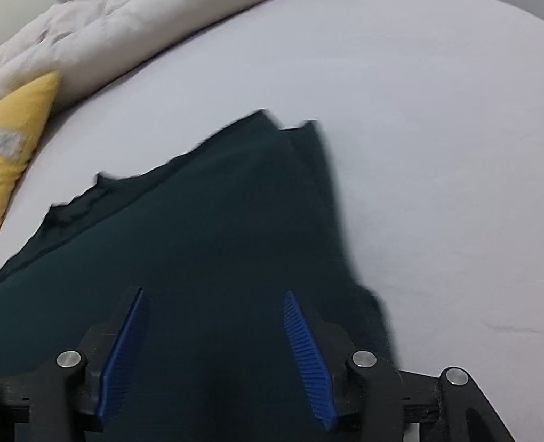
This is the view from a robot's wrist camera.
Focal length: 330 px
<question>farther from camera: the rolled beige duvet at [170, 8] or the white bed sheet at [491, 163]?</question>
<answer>The rolled beige duvet.</answer>
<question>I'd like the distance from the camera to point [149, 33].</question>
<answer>~48.5 cm.</answer>
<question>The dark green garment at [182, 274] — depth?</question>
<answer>~21.2 cm.</answer>
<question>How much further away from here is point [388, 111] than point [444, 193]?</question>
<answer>~6.7 cm.</answer>
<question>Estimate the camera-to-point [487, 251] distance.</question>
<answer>~17.7 cm.</answer>
